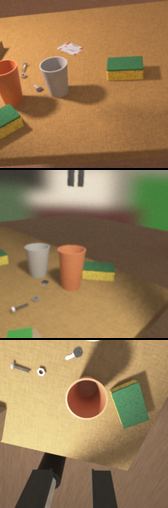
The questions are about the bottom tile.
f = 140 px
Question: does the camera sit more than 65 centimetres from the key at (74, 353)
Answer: no

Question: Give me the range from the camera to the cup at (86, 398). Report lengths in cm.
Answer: 34.6 centimetres

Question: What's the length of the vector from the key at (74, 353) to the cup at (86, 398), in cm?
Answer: 10.2 centimetres

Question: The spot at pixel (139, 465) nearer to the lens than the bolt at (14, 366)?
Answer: no

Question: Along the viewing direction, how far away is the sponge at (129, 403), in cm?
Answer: 32.7 centimetres

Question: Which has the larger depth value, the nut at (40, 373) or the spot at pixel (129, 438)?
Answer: the spot at pixel (129, 438)

